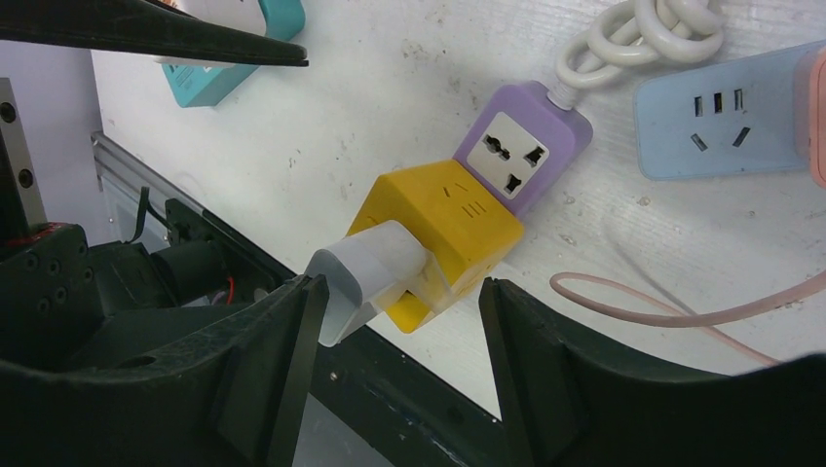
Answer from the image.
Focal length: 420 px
> Could you estimate the x, y, z coordinates of the yellow adapter relative to the camera? I'd like them in inches, and the axes are x right, y down, z forward.
(0.3, -0.6, 7.7)
> What is the 3D position of the blue power strip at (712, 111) relative to the camera, given as x, y, z in inches with axes x right, y down, z forward?
(4.7, -1.9, 6.5)
> Determine the vector, in inches, from the camera's origin to the plug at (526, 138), with components along x right, y down, z forward.
(2.3, -1.8, 8.2)
